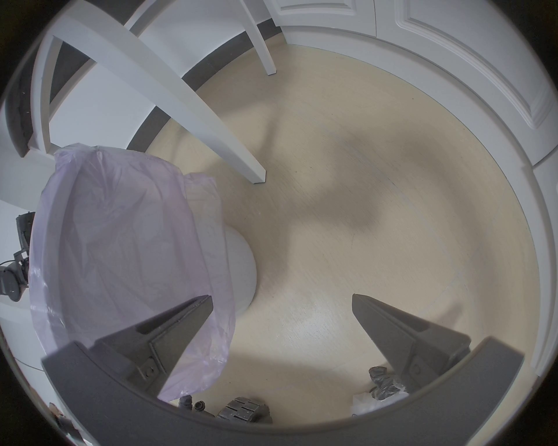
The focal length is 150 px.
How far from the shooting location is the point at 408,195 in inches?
7.04

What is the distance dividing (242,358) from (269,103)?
1.783 ft

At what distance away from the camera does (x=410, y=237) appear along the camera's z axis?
171mm

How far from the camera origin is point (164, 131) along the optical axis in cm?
50.0

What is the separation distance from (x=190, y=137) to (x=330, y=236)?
0.49 metres

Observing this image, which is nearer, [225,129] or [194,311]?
[194,311]

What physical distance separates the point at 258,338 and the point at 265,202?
9.40 inches

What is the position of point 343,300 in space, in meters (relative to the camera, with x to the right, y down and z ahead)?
(0.093, 0.110, 0.190)

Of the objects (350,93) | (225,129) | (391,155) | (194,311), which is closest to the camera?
(194,311)

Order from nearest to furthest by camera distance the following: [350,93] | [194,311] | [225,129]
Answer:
[194,311], [225,129], [350,93]

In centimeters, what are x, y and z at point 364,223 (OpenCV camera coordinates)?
(12.2, 0.0, 19.8)

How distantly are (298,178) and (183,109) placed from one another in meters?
0.19

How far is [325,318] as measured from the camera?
7.63 inches

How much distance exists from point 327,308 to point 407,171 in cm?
24.3

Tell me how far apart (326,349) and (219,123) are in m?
0.34

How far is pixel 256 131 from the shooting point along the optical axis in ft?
0.95

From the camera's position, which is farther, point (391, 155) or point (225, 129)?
point (391, 155)

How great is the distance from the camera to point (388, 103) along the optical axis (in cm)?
20.3

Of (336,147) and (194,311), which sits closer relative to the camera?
(194,311)

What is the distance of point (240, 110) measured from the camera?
0.33 m

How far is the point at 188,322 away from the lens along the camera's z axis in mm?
60

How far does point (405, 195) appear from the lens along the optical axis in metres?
0.18

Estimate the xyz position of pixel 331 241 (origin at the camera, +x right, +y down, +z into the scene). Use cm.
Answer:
(7.7, 2.5, 21.1)
